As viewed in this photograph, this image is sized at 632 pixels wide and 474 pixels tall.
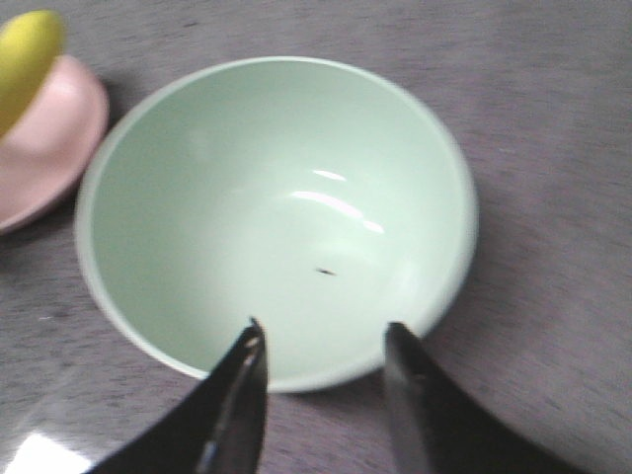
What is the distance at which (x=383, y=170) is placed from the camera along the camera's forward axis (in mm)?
311

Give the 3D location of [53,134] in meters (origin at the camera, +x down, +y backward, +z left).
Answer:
(-0.074, -0.394, 0.215)

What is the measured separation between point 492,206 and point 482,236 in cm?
2.6

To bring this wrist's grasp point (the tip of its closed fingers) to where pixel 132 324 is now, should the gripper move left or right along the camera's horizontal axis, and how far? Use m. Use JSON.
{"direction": "left", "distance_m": 0.085}

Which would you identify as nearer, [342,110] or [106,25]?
[342,110]

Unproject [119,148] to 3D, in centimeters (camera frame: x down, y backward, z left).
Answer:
(-4.2, -26.2, 10.8)

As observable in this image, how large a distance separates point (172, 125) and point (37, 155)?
6.59 inches

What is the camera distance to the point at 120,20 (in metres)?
0.478

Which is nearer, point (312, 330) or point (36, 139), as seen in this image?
point (312, 330)

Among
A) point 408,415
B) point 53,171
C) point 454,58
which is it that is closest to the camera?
point 408,415

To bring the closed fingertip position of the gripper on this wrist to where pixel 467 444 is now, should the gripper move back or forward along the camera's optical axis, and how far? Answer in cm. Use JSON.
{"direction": "back", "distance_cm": 4.8}

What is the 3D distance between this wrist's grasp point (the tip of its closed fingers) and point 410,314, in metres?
0.139

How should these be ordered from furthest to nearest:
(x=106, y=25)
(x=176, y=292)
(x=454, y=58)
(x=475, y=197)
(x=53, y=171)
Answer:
(x=106, y=25)
(x=454, y=58)
(x=53, y=171)
(x=475, y=197)
(x=176, y=292)

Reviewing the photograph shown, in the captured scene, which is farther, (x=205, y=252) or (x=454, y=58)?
(x=454, y=58)

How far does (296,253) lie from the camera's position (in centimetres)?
32.2

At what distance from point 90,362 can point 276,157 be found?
17.5 centimetres

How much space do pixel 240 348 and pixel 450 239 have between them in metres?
0.163

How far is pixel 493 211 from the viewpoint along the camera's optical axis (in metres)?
0.340

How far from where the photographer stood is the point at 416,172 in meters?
0.287

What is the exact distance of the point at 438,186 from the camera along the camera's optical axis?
0.873 ft

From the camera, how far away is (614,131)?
14.57 inches

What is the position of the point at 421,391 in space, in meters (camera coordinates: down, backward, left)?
(0.032, -0.095, -0.020)

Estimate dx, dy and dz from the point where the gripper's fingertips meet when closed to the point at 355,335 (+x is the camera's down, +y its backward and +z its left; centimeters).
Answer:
(3.1, -16.3, -2.0)

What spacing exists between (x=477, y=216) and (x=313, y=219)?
0.377 feet

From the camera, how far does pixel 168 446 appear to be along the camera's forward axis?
2.74 inches

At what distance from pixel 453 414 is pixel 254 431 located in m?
0.054

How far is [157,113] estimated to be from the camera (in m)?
0.278
